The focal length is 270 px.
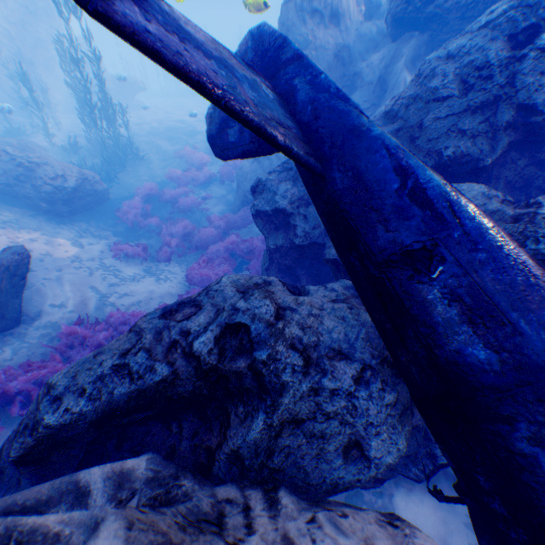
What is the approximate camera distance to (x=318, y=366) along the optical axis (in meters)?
2.68

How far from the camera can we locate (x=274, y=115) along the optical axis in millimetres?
2857

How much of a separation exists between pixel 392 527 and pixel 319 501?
0.64m

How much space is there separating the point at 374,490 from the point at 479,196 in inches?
174

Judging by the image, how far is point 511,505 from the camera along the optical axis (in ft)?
6.44

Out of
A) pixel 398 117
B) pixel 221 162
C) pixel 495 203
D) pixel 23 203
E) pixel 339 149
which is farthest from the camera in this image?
pixel 221 162

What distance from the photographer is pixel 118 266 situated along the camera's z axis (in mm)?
9789

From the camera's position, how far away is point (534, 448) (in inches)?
73.0

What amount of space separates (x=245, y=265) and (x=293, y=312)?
702 cm

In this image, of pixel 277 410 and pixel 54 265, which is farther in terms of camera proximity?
pixel 54 265

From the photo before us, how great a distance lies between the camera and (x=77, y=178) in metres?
11.3

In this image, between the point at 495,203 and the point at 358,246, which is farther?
the point at 495,203

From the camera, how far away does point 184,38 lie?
223cm

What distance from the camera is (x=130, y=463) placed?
2541mm

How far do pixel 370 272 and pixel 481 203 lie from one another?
236 centimetres

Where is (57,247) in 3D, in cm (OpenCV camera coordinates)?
(-743, -87, 941)

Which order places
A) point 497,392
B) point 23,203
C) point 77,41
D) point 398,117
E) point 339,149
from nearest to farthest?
1. point 497,392
2. point 339,149
3. point 398,117
4. point 23,203
5. point 77,41

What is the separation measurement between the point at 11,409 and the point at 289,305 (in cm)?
533

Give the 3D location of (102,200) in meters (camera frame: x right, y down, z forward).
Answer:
(-8.00, -3.39, 12.83)

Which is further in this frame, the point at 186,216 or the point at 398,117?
the point at 186,216

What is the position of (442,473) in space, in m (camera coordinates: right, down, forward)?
(2.44, 2.89, 3.91)

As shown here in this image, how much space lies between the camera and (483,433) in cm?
204

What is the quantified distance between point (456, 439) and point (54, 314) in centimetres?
872
